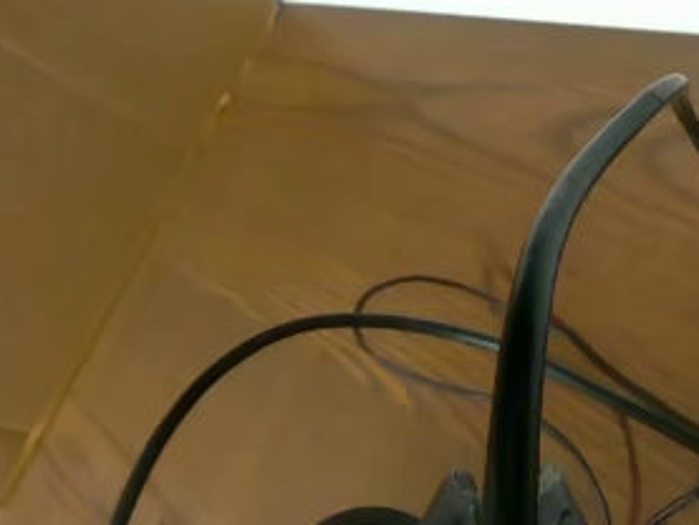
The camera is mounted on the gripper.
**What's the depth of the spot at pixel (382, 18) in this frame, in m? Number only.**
0.893

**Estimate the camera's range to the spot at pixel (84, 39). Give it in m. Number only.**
0.943

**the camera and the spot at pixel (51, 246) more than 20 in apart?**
Yes

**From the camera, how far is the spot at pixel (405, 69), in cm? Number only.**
82.9

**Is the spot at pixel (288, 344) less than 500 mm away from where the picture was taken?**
No

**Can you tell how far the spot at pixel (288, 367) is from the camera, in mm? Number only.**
772

